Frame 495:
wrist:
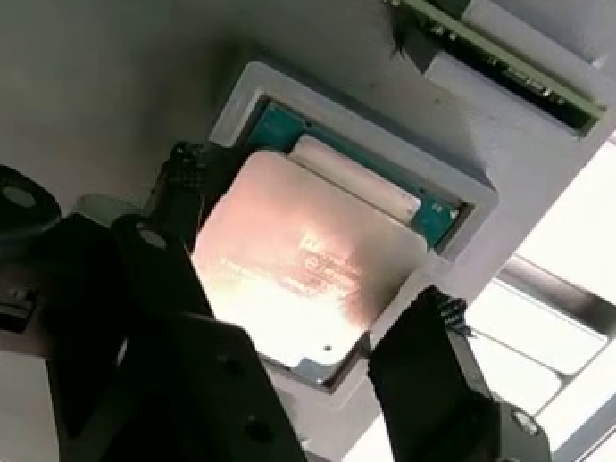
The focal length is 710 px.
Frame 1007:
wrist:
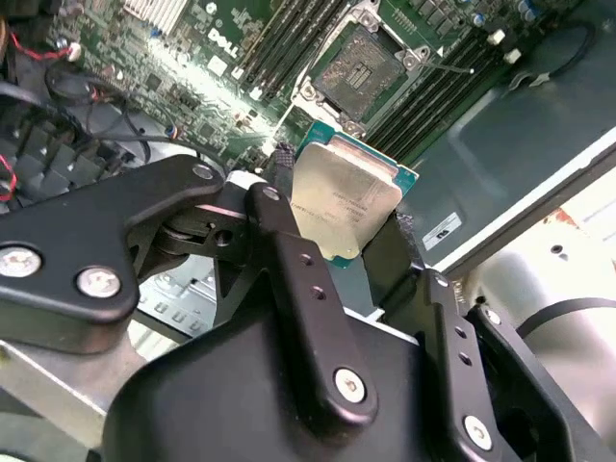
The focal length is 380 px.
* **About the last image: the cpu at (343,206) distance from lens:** 15 cm
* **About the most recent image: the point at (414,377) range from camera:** 8 cm
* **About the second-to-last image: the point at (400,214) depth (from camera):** 15 cm
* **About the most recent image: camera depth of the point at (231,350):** 7 cm
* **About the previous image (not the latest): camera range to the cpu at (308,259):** 15 cm
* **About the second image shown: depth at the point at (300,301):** 7 cm
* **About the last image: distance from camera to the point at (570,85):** 24 cm
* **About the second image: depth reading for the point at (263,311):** 8 cm
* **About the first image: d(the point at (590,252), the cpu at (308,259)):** 7 cm
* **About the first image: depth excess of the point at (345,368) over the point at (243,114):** 3 cm
